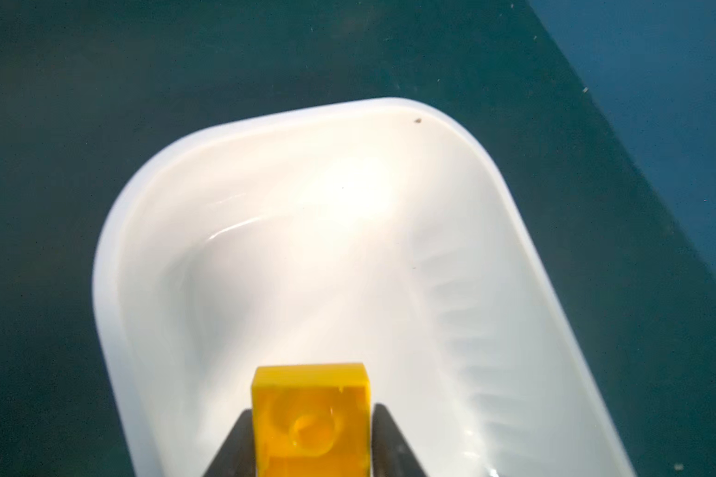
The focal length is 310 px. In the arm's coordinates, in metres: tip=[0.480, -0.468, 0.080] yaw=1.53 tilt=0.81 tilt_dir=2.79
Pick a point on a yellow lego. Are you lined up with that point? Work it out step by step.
Yellow lego: at (310, 401)
Where the gripper would land if it went straight down: (310, 420)
Gap right in the picture ≈ -0.004 m
Gap up in the picture ≈ 0.007 m
Picture right, in the arm's axes = (cos(yaw), sin(yaw)) = (cos(1.53), sin(1.53)) = (0.041, 0.999)
Picture up, in the arm's axes = (-sin(yaw), cos(yaw)) = (-0.999, 0.041)
Move = gap right × picture right + gap up × picture up = -0.004 × (0.041, 0.999) + 0.007 × (-0.999, 0.041) = (-0.007, -0.004) m
Target = tip + move = (0.480, -0.468) + (-0.007, -0.004) = (0.473, -0.472) m
Distance to move = √((-0.007)² + (-0.004)²) = 0.008 m
Lined up (within 0.02 m)? 0.008 < 0.02, so yes
